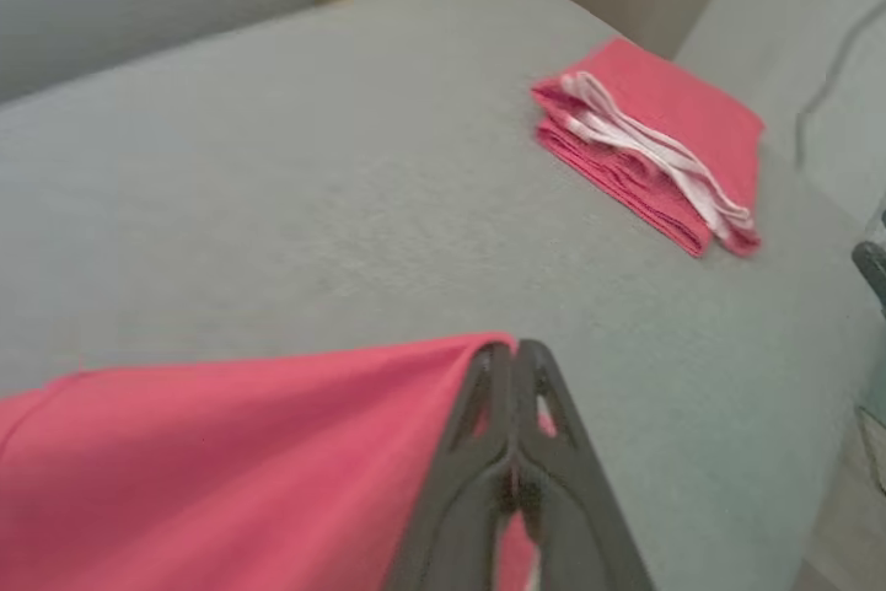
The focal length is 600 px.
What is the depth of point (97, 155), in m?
0.316
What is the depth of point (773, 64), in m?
0.958
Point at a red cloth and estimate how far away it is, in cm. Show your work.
Position in the image: (655, 134)
Opposite edges: (566, 70), (753, 206)
Apparent size = √((753 - 566)² + (206 - 70)²) = 231 px
Physical size ≈ 18.3 cm
Distance from the camera = focal length × physical size / apparent size = 600 × 18.3 / 231 = 47.5 cm
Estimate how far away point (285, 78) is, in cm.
40.1
